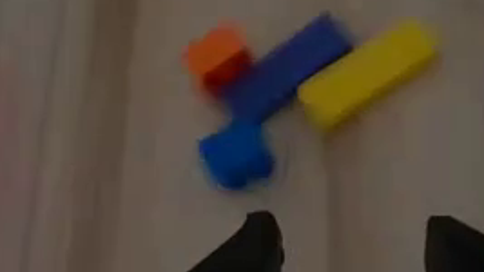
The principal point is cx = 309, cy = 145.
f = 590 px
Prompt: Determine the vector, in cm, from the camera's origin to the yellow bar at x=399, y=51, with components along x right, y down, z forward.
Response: (4.8, -4.9, 30.8)

